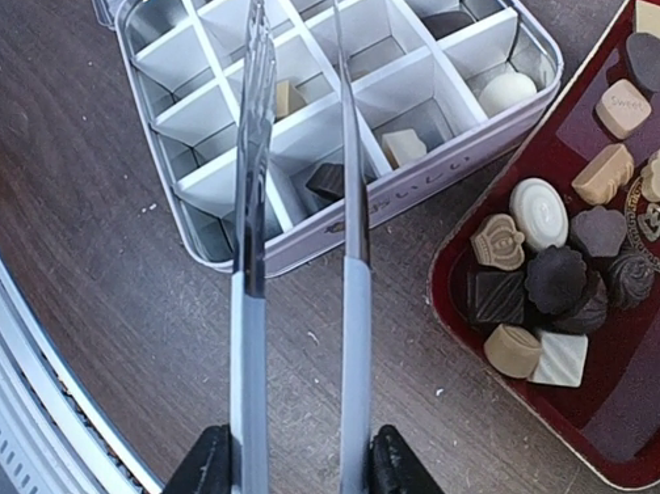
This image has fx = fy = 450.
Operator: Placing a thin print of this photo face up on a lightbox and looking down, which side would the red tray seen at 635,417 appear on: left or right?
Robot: Right
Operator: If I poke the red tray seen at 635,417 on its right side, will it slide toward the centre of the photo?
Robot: Yes
